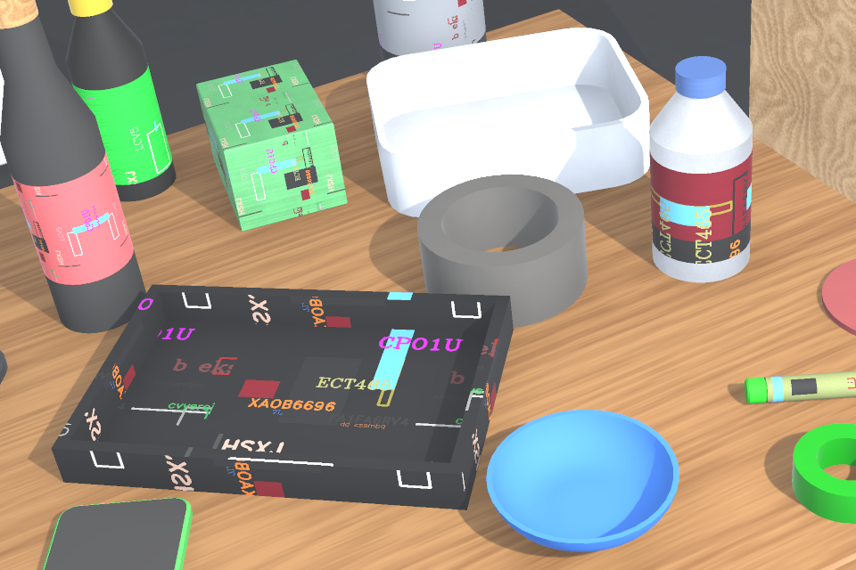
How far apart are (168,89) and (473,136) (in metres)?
1.67

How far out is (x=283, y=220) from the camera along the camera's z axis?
1.01 m

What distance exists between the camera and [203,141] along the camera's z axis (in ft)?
3.67

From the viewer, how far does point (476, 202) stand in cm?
92.4

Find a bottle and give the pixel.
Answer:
(64, 182)

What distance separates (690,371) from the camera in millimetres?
820

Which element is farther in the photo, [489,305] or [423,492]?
[489,305]

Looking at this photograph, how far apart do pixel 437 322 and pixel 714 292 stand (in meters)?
0.18

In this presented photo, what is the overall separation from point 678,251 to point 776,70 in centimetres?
54.2

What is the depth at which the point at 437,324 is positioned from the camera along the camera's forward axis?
87.2 centimetres

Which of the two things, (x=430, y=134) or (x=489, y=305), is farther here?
(x=430, y=134)

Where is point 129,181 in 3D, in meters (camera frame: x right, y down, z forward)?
(-0.224, -0.078, 1.045)

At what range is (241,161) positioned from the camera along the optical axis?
38.24 inches

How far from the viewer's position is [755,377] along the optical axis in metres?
0.81

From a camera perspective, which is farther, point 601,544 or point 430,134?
point 430,134

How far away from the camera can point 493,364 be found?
81.0cm

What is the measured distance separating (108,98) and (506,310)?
1.162 ft

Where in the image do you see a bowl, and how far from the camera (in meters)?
(583, 480), 0.751 meters

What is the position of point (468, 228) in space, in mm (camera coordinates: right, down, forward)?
(27, -38, 931)
